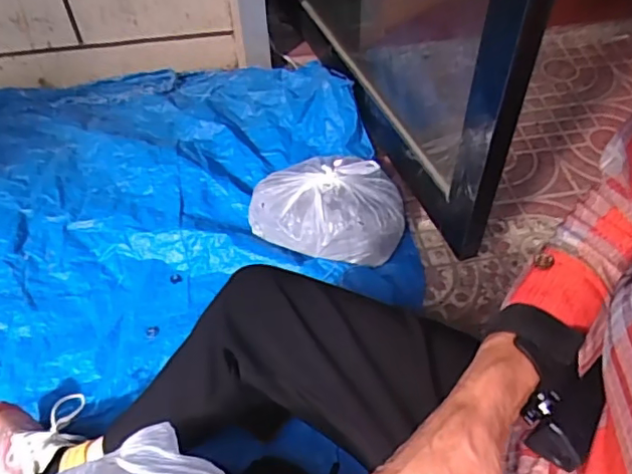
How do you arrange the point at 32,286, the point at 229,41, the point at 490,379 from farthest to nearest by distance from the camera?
the point at 229,41, the point at 32,286, the point at 490,379

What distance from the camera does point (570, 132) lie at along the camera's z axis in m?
1.32

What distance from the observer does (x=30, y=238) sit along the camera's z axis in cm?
107.8

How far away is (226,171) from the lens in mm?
1187

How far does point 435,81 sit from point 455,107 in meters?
0.15

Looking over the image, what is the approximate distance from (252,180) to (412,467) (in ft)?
3.08

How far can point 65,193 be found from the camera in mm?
1159

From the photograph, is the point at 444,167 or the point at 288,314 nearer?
the point at 288,314

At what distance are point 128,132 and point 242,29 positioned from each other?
386 mm

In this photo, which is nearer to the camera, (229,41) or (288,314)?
(288,314)

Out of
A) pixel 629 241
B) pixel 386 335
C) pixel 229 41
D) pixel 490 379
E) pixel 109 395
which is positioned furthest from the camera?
pixel 229 41

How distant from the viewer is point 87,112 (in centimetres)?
131.4

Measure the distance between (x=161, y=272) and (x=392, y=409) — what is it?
2.049ft

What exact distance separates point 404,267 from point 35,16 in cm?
93.4

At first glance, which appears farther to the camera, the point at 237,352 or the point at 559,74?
the point at 559,74

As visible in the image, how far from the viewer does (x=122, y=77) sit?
1383 millimetres

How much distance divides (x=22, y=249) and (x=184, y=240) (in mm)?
302

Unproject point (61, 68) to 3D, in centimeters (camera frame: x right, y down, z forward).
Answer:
(-58.5, -38.7, 132.7)

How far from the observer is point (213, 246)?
1039mm

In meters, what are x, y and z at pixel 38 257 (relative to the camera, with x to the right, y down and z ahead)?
(-0.506, 0.038, 1.053)

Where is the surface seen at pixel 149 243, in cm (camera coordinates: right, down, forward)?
(-30.6, 1.2, 105.7)

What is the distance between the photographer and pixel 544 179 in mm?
1214

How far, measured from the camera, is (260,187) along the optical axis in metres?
1.07
